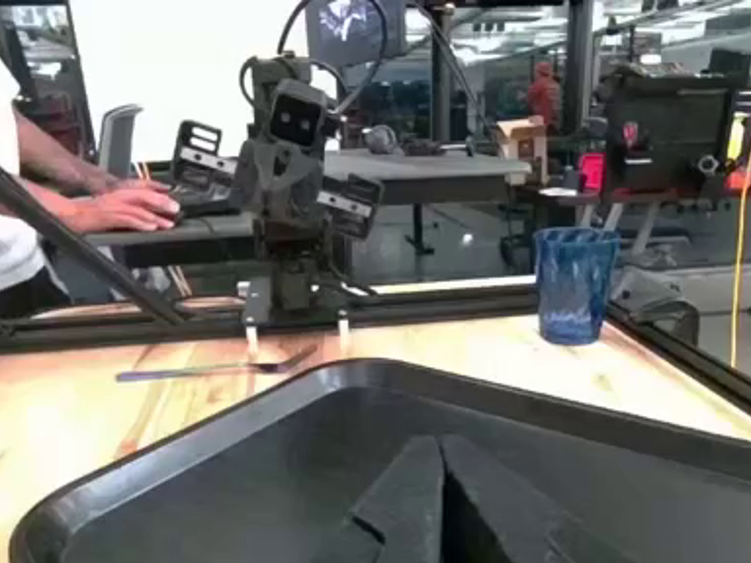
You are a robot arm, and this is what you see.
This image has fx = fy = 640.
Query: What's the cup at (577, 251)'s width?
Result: ~7 centimetres
